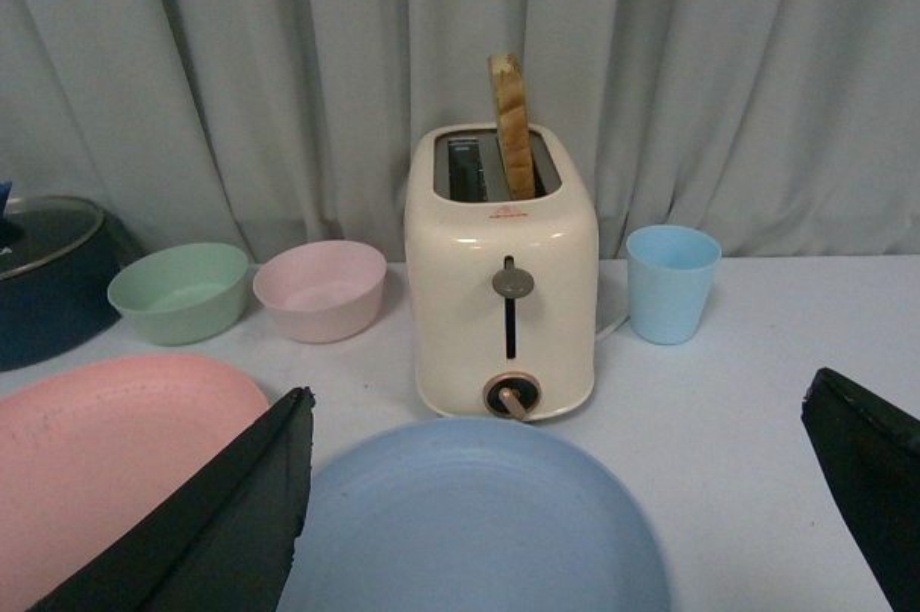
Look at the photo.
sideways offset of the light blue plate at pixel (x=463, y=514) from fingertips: left by 23 mm
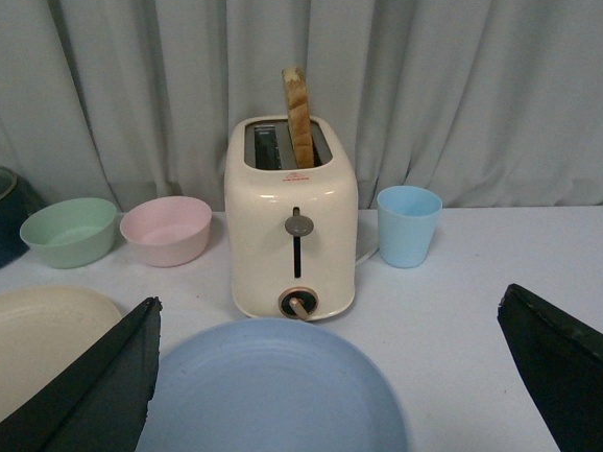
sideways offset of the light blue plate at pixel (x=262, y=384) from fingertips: left by 25 mm
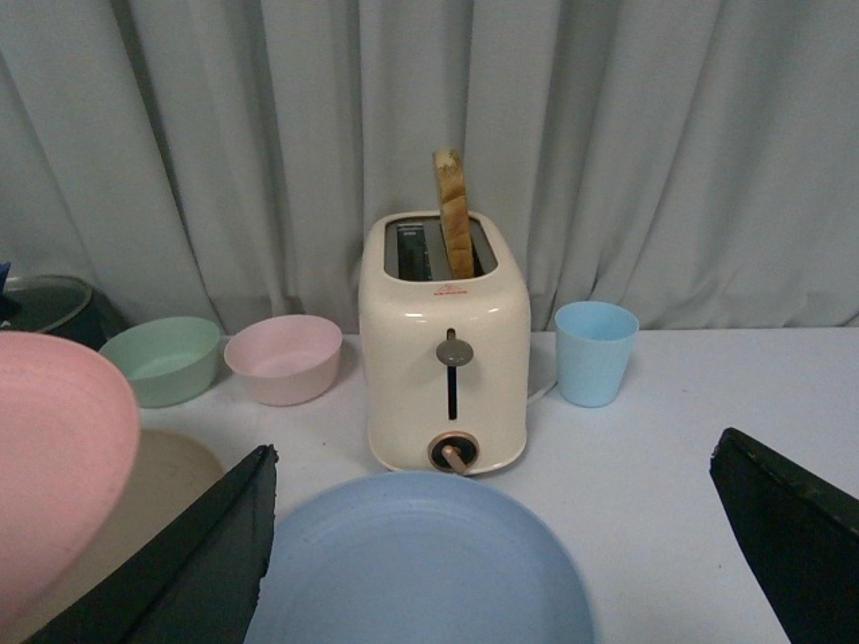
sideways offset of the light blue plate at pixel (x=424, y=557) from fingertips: left by 12 mm
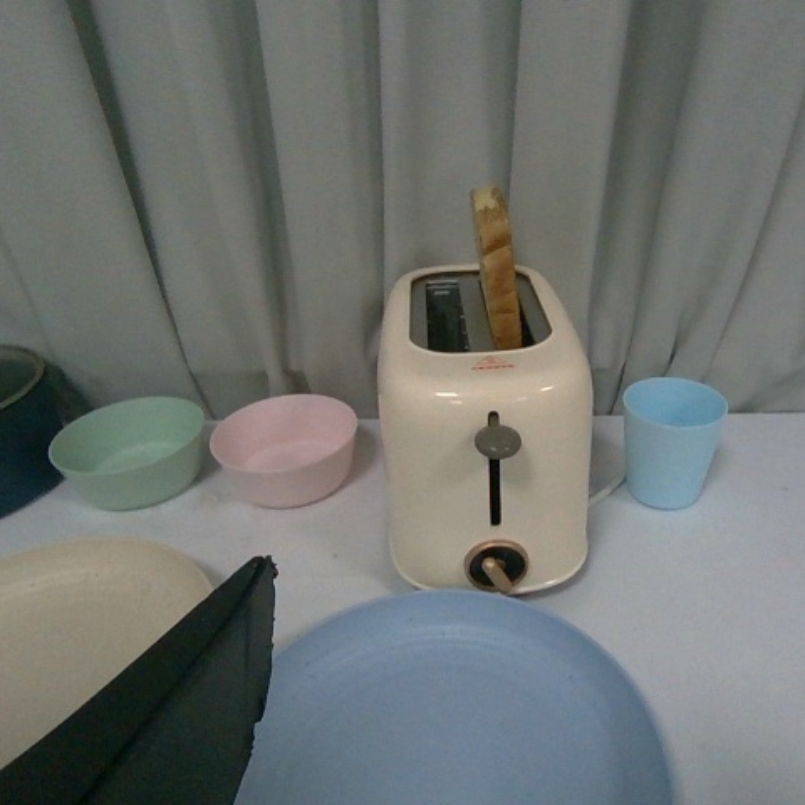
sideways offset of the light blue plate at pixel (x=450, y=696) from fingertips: left by 18 mm
